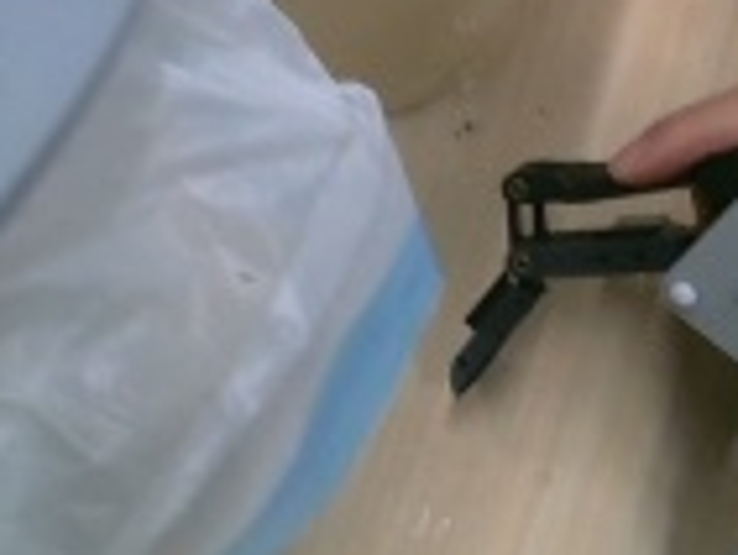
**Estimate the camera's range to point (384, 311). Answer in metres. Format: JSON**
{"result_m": 0.183}

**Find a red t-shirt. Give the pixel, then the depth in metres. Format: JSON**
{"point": null, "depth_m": null}

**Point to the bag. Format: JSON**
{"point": [185, 301]}

